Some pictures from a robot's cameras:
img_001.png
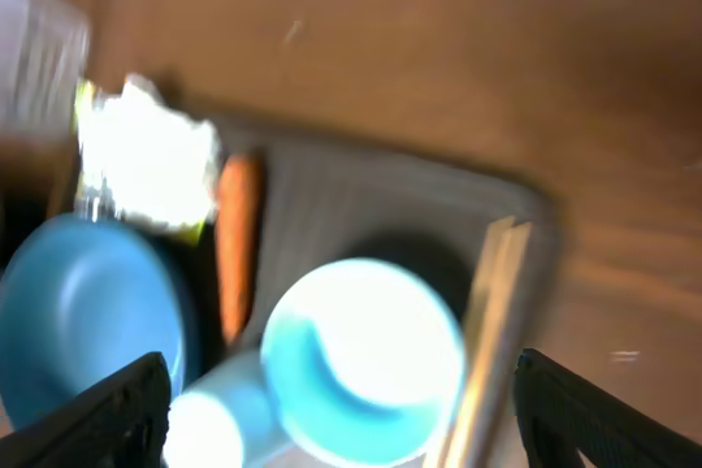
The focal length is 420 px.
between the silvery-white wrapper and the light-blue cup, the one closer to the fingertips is the light-blue cup.
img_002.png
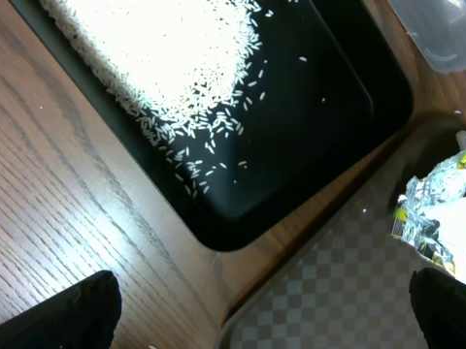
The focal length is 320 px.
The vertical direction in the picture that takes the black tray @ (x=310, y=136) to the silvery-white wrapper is down.
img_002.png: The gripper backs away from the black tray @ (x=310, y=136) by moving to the left.
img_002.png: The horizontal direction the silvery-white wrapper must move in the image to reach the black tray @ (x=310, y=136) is left.
